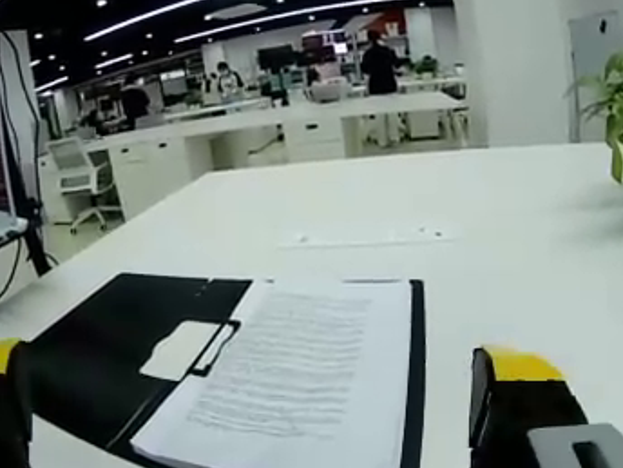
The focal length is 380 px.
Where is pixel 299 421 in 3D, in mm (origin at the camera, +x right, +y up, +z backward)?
(-4, -156, -291)

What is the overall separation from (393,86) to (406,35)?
237.5 centimetres

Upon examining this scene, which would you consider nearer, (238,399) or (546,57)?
(238,399)

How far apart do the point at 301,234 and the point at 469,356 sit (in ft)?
1.322

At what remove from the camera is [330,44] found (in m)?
4.865

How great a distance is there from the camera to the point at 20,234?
0.493 metres

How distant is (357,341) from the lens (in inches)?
15.00

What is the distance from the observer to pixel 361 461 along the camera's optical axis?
24.5 centimetres

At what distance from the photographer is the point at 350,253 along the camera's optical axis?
0.592 meters

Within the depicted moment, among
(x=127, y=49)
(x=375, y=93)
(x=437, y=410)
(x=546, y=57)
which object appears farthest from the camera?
(x=127, y=49)

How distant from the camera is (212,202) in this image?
3.099ft

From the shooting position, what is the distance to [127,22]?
15.336ft

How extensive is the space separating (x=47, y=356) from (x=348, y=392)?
369 millimetres

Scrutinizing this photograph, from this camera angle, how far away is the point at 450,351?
359 mm

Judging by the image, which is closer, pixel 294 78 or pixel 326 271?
pixel 326 271

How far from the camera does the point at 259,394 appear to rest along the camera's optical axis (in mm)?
324

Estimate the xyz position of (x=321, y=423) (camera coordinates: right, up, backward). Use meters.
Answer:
(0.014, -0.155, -0.287)

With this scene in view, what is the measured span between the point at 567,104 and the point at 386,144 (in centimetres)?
267.3

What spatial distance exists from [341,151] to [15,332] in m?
2.235

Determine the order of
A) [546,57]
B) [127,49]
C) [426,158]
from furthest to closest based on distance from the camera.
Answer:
[127,49] → [546,57] → [426,158]

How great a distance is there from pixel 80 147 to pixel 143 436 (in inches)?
129.81

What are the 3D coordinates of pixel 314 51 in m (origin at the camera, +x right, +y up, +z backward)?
(0.104, 2.509, -4.906)

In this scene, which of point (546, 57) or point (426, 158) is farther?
point (546, 57)
